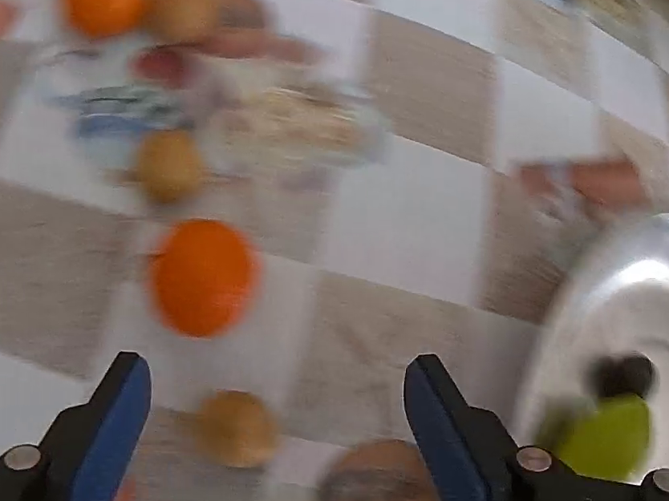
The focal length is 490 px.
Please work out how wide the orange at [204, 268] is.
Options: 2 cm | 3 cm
3 cm
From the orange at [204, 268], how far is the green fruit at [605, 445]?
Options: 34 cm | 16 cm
16 cm
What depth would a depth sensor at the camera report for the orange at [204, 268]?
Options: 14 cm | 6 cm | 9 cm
14 cm
